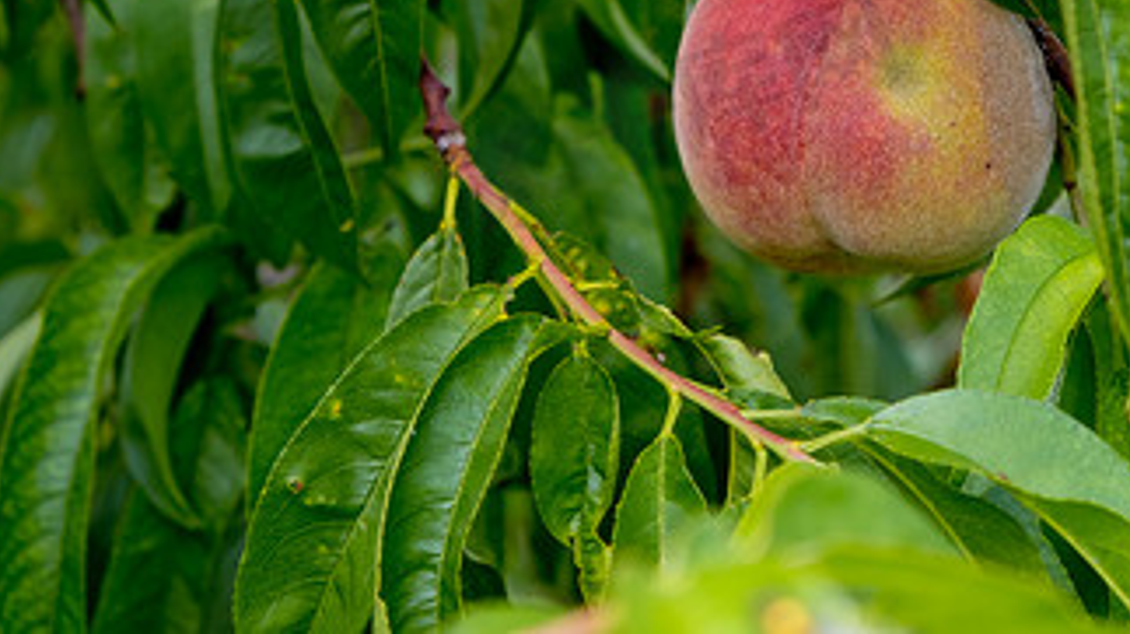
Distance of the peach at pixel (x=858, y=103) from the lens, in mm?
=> 483 mm
